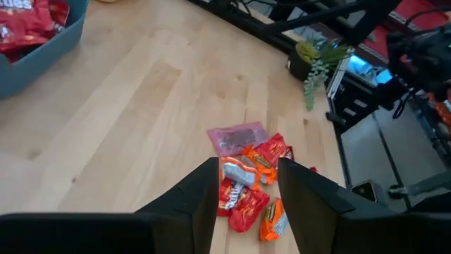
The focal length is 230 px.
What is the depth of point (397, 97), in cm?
72.4
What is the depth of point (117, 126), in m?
0.309
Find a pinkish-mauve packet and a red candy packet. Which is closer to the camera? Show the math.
Pinkish-mauve packet: at (230, 138), depth ~ 38.3 cm
Red candy packet: at (254, 200), depth ~ 31.9 cm
Compare the depths: 31.9 < 38.3
Closer to the camera: red candy packet
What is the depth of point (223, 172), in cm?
32.4
